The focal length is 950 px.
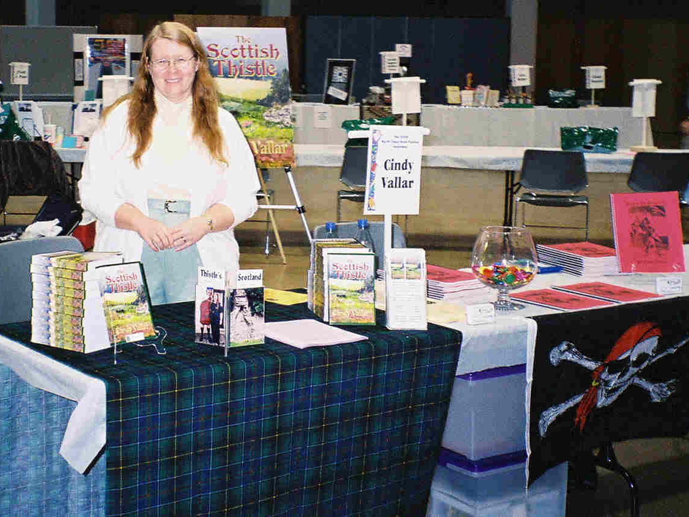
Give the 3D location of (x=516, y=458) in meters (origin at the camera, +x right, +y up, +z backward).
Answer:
(0.45, -0.52, -2.48)

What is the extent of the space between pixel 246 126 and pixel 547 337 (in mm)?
3742

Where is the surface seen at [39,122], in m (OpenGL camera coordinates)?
(-2.29, 1.02, -7.15)

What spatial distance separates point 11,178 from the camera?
22.1ft

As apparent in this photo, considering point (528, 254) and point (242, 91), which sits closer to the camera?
point (528, 254)

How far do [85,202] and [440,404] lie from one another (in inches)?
44.9

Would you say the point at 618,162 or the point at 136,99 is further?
the point at 618,162

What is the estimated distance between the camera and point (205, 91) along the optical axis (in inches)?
103

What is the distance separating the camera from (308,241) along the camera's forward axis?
7685mm

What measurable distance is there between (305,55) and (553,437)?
13.2 m

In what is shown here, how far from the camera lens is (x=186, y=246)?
2.59 metres

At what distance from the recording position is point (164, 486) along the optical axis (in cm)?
189

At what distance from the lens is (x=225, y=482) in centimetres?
197

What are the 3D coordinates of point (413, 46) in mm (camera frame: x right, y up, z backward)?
(1098, 3361, -15167)

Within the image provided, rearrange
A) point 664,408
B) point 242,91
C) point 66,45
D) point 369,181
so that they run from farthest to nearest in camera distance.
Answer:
1. point 66,45
2. point 242,91
3. point 664,408
4. point 369,181

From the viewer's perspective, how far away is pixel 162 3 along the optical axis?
1620 centimetres

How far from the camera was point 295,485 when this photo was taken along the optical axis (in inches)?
81.6

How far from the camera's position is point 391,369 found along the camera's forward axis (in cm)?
218

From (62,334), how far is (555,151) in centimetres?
551

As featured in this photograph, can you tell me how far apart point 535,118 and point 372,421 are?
7183mm

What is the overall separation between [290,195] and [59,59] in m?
4.63

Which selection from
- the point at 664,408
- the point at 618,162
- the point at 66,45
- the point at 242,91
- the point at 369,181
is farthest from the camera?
the point at 66,45
